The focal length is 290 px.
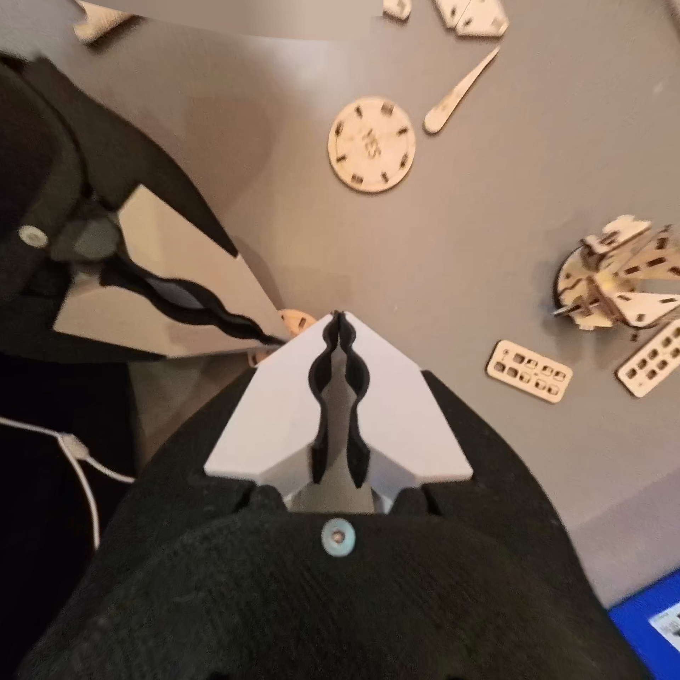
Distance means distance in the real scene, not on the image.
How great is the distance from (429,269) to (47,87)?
17.6 centimetres

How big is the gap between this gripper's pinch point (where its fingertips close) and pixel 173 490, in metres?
0.109

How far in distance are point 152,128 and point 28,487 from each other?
203 mm

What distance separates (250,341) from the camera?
15.3cm

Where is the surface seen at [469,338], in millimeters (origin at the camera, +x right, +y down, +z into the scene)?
(86, -1, 189)

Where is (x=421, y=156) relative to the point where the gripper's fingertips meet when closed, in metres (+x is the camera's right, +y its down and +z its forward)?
(0.051, -0.100, 0.025)

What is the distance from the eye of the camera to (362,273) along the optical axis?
18.4 centimetres

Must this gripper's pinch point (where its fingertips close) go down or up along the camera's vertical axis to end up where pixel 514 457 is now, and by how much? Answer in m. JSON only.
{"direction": "down", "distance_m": 0.042}

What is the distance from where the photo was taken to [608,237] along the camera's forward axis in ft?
0.521

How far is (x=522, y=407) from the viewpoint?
0.193 meters

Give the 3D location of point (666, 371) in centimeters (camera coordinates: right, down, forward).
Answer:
(21.6, 2.1, 18.9)

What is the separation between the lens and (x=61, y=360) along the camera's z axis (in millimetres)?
111

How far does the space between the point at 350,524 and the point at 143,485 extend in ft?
0.148

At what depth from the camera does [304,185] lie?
178 millimetres

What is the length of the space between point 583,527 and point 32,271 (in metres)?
0.328

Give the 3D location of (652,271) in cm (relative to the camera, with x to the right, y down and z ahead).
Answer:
(18.0, -4.0, 16.4)

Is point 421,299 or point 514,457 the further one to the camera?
point 421,299

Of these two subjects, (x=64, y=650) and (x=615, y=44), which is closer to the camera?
(x=64, y=650)

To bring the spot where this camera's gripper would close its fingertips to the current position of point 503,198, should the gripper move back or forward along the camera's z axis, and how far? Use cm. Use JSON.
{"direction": "forward", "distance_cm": 2.9}

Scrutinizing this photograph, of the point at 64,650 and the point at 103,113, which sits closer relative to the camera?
the point at 64,650

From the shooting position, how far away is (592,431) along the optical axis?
7.67 inches

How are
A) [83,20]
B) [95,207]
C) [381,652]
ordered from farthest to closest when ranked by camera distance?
[83,20]
[95,207]
[381,652]

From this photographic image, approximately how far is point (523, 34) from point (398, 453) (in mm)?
255

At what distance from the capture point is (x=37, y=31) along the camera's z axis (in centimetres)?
16.7

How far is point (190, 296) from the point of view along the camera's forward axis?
0.172 metres

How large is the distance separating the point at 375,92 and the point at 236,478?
21.7cm

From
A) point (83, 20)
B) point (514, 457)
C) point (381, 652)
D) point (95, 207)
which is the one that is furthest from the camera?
point (83, 20)
